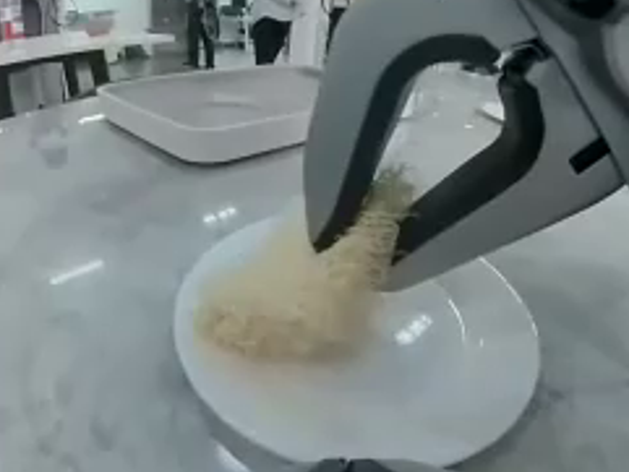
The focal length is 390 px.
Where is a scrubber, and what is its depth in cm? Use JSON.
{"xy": [285, 303], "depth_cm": 13.3}
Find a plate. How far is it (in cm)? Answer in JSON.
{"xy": [418, 376], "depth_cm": 14.6}
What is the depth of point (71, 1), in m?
3.095
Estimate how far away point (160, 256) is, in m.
0.191
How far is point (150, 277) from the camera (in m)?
0.177
